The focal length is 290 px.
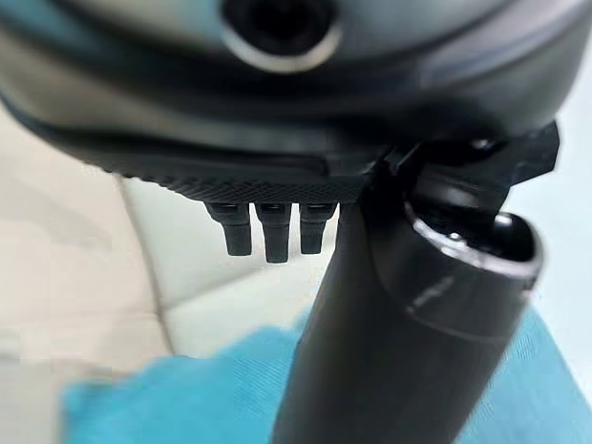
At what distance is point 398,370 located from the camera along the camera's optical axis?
60mm

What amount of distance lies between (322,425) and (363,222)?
0.179ft

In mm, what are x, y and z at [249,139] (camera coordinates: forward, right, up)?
(54, -8, 15)

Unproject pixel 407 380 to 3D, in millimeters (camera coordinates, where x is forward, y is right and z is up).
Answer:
(60, 24, -34)

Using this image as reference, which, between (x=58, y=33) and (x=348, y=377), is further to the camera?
(x=348, y=377)

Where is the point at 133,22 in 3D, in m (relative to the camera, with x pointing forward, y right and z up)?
(0.042, -0.022, 0.027)

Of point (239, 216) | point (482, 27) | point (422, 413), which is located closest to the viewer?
point (482, 27)

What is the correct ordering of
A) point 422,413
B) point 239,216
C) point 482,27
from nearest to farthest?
point 482,27
point 422,413
point 239,216

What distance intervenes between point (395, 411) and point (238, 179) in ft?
0.210

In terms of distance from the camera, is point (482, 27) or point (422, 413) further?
point (422, 413)

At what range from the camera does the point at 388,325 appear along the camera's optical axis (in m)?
0.059

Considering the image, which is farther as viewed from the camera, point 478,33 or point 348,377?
point 348,377

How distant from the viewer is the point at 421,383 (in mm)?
60

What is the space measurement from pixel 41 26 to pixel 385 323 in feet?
0.245

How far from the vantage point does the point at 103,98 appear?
4.9 cm

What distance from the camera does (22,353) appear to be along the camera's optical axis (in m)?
0.214

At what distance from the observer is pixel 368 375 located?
0.208ft

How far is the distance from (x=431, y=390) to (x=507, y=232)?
3.7 centimetres

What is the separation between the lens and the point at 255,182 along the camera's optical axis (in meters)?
0.070

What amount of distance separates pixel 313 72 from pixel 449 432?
0.271 ft

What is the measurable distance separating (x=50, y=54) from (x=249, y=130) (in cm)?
3.0

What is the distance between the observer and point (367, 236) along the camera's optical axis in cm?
6.1

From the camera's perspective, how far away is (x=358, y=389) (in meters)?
0.065
